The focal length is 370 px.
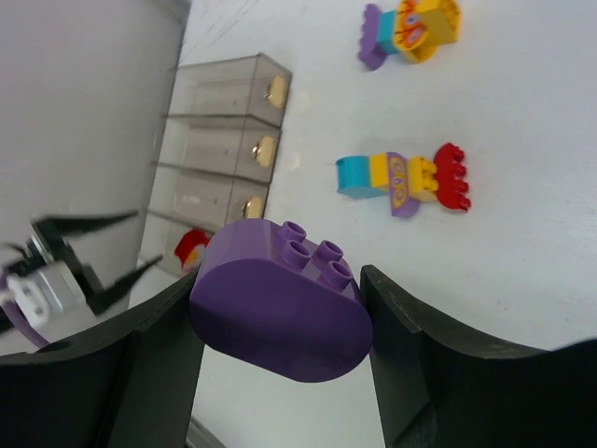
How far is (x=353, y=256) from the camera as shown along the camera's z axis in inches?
16.85

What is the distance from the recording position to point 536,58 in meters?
0.33

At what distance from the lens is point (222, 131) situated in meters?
0.59

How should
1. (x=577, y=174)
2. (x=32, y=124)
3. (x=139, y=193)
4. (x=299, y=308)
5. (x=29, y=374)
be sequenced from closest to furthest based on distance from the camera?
(x=29, y=374), (x=299, y=308), (x=577, y=174), (x=32, y=124), (x=139, y=193)

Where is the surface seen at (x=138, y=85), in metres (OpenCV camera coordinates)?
(-0.330, -0.288, 0.745)

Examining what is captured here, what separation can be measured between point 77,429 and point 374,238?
371 mm

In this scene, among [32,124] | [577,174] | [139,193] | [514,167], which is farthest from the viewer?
[139,193]

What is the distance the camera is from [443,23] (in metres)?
0.35

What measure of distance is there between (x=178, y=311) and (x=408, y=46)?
36.8cm

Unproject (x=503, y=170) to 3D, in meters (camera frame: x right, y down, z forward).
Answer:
(0.187, -0.052, 0.338)

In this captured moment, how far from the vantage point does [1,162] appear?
59.6 cm

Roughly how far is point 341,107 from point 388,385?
39.7 cm

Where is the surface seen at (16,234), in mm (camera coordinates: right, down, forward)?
(-493, 14, 632)

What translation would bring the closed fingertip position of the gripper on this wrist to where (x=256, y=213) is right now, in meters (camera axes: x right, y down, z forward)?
(-0.052, -0.037, 0.344)

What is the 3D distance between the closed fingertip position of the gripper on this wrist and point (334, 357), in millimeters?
39

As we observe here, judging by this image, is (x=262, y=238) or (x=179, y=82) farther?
(x=179, y=82)

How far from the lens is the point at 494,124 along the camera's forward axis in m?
0.34

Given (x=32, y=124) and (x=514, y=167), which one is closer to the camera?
(x=514, y=167)

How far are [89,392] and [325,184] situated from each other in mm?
413

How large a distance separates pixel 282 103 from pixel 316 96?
49 mm

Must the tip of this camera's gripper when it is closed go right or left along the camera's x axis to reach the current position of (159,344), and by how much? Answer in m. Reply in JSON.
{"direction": "left", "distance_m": 0.030}

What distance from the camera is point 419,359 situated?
8.0cm

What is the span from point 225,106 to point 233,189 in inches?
7.79

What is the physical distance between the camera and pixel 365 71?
0.44m

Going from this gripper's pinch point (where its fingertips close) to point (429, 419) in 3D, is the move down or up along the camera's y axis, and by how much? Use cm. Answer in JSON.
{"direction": "down", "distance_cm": 2.0}

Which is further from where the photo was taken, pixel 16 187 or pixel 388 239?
pixel 16 187

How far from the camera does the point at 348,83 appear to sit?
45.1 cm
